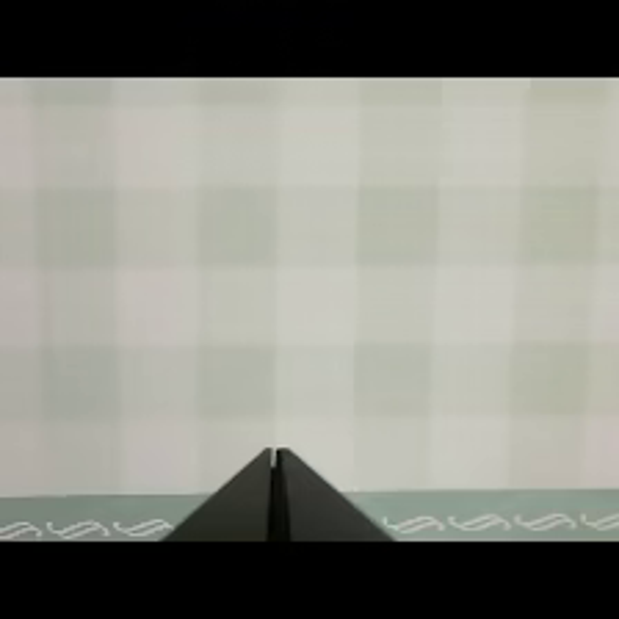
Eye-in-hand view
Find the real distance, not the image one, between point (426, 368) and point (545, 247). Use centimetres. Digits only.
8.8
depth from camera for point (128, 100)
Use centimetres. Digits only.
31.7
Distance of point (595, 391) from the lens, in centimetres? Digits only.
33.9
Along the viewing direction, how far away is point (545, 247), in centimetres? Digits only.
33.0
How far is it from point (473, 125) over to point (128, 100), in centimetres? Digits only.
17.4
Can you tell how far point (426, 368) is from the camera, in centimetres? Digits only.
33.7
